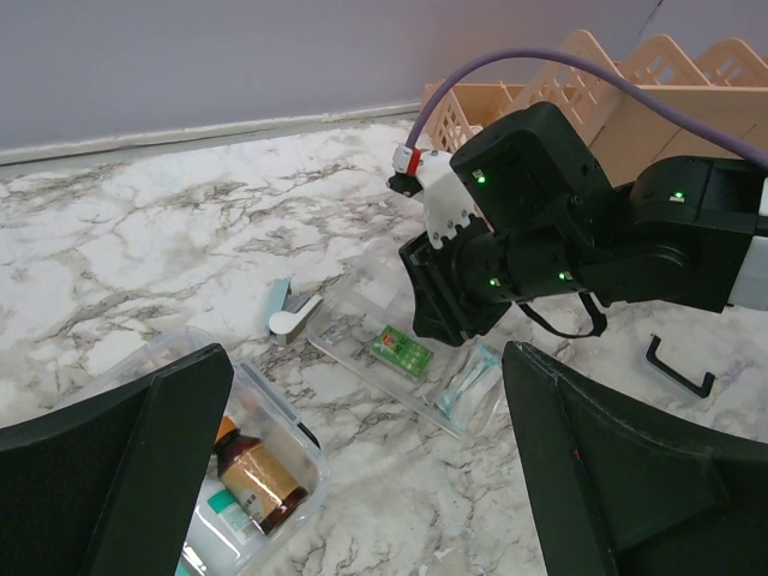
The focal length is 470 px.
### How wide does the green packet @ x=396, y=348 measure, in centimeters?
That'd be about 3.3cm.

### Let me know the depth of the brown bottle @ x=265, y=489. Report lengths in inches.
Somewhere near 14.4in.

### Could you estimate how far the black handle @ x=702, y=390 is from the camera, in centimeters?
I'd say 51.6cm.

